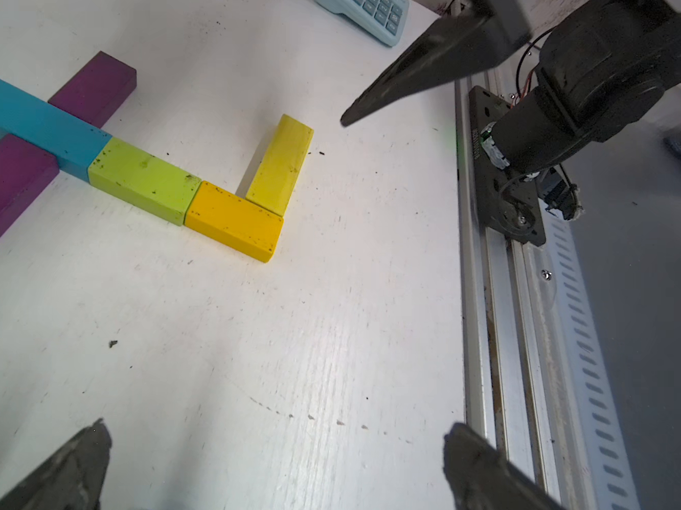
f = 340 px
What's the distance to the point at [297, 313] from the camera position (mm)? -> 221
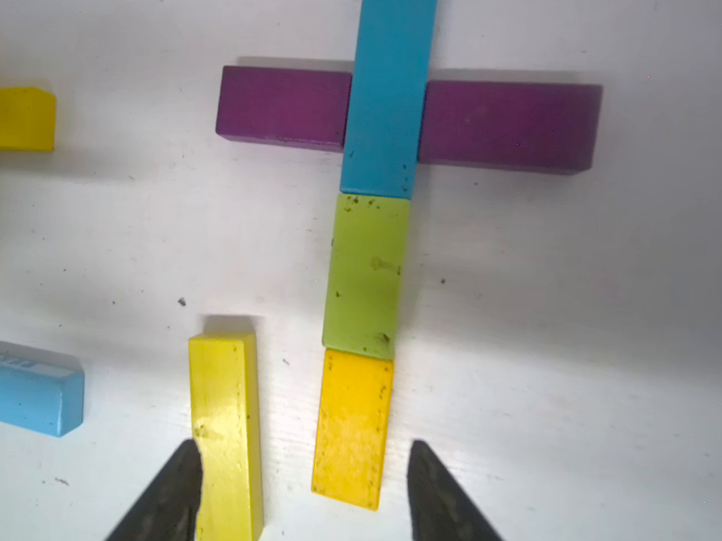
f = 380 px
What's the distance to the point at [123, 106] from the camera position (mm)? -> 176
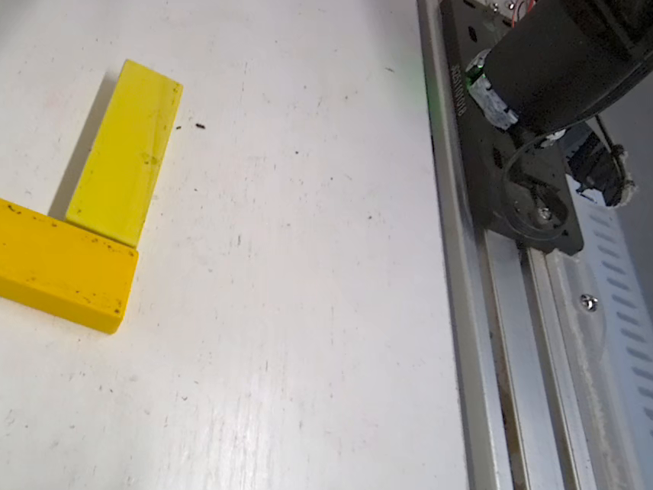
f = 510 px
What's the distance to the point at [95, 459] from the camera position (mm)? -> 148
